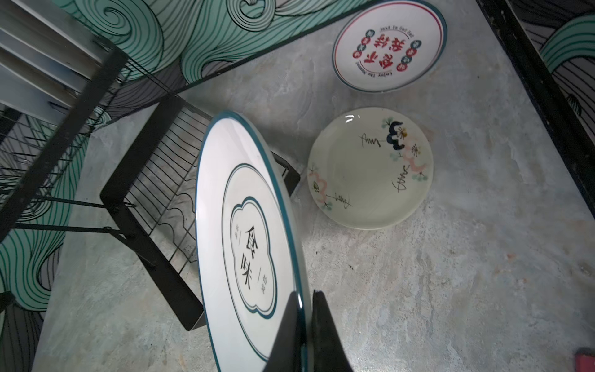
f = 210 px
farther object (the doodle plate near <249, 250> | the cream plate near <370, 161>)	The cream plate.
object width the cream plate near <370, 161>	19 cm.
